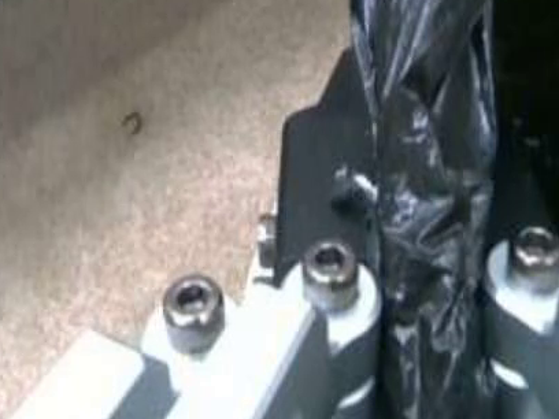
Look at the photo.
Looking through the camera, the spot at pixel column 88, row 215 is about 42.0 centimeters away.
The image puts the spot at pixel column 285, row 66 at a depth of 43.9 centimeters.
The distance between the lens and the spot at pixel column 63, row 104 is 45.4 centimeters.
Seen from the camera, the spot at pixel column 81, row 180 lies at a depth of 42.9 centimeters.
